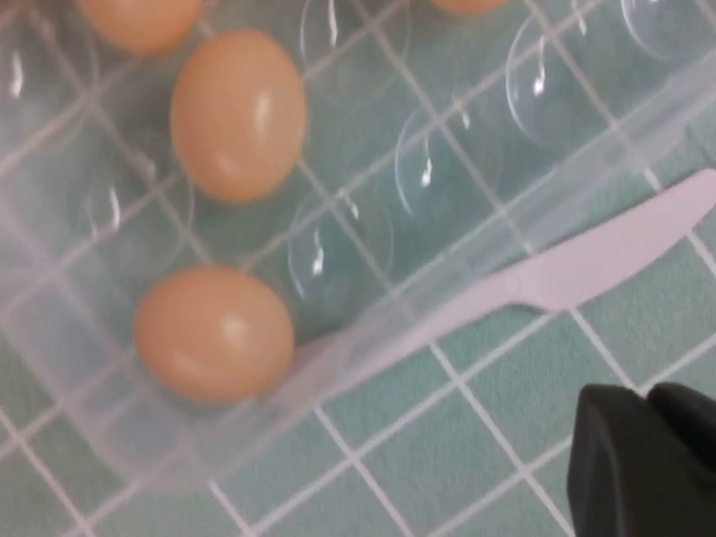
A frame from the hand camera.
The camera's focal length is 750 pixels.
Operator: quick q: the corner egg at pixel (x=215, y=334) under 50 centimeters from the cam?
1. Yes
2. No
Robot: 1
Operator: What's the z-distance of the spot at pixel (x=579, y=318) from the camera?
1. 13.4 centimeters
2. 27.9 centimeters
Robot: 2
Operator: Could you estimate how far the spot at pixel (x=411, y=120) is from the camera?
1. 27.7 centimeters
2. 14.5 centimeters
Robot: 1
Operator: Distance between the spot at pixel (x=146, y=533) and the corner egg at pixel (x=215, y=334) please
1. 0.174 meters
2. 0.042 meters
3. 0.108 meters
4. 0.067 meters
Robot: 3
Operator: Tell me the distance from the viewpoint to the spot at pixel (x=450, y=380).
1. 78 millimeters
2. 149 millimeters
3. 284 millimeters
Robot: 3
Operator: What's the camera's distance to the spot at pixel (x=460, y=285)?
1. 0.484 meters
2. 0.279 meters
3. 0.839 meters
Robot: 2
